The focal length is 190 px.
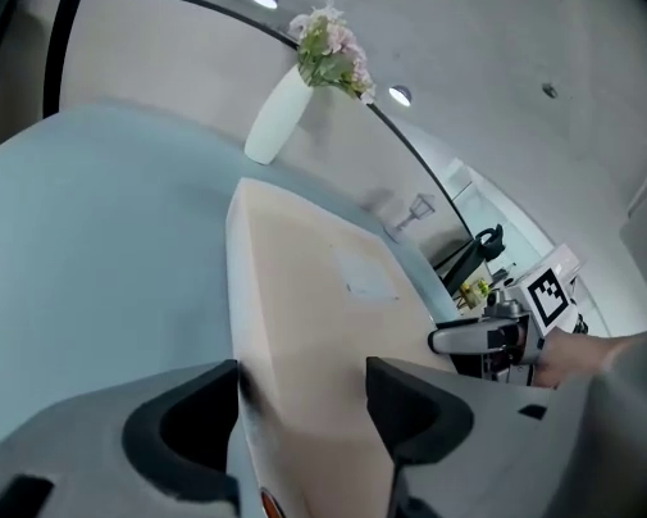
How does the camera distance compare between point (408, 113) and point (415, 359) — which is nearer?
point (415, 359)

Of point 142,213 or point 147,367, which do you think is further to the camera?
point 142,213

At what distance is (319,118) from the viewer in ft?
1.302

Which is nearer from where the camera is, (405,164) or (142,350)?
(142,350)

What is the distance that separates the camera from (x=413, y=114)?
4.182m

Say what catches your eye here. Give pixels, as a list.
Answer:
- box (313,323)

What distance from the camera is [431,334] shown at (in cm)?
19.0

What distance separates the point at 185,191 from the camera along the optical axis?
0.630 ft

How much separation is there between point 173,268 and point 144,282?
2.8 centimetres

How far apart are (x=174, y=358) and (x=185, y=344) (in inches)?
0.49

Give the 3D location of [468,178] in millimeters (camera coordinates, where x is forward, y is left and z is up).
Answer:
(4216, -3720, 2029)

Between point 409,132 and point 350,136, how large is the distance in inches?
210.83

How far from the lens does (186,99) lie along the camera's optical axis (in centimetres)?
27.1

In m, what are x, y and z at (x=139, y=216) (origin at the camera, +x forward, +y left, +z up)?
(0.133, 0.174, 0.043)

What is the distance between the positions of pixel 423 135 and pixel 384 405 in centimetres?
556.7

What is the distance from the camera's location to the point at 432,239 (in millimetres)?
932

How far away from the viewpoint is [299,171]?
0.475m

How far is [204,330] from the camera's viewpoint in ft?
0.404
